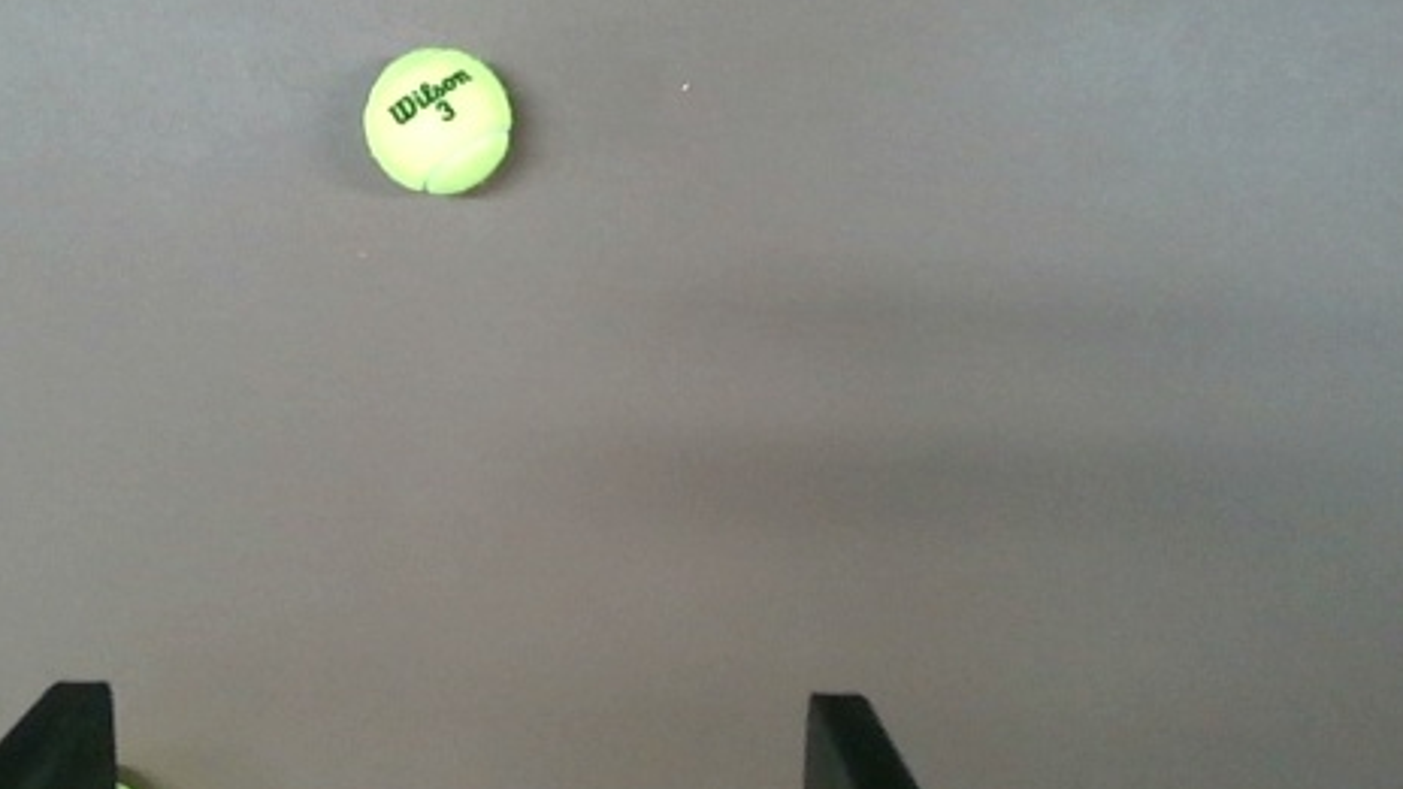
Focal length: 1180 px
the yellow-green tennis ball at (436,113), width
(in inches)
About 2.6 in
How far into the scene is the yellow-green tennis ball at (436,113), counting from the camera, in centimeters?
About 53.3 cm
